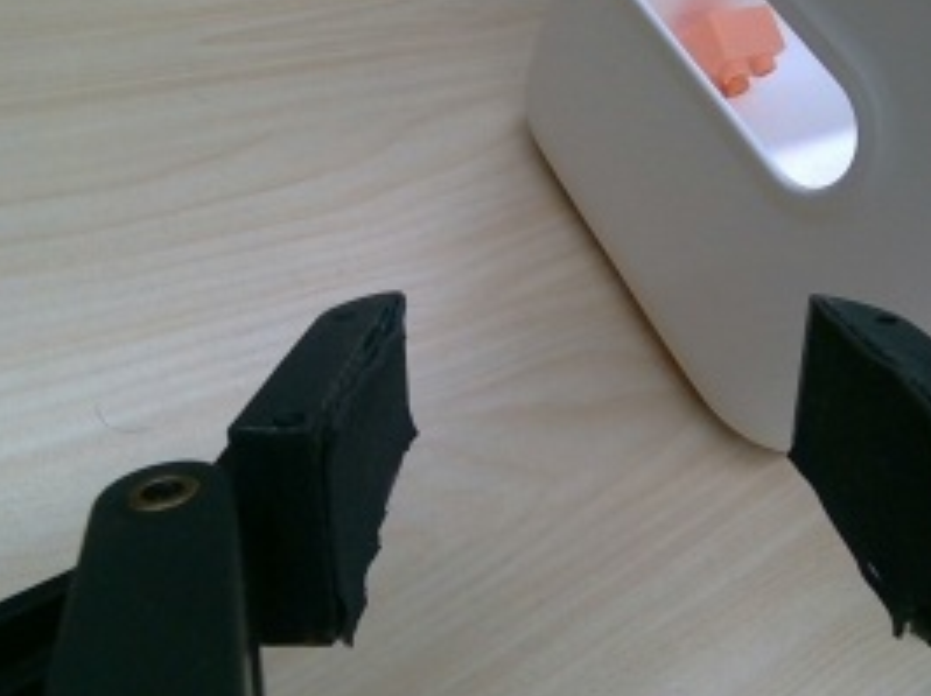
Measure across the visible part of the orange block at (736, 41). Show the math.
True size ≈ 3.0 cm
Edge pixels: (717, 12), (759, 76)
Size in the image = √((759 − 717)² + (76 − 12)²) = 77 px
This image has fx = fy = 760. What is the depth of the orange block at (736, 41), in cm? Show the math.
Depth = focal length × true size ÷ size in the image = 760 × 3.0 ÷ 77 = 29.6 cm
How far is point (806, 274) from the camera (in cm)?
17.1
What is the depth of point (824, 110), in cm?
32.7
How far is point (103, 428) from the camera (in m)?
0.186
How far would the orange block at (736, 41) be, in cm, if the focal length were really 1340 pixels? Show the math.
Depth = focal length × true size ÷ size in the image = 1340 × 3.0 ÷ 77 = 52.2 cm
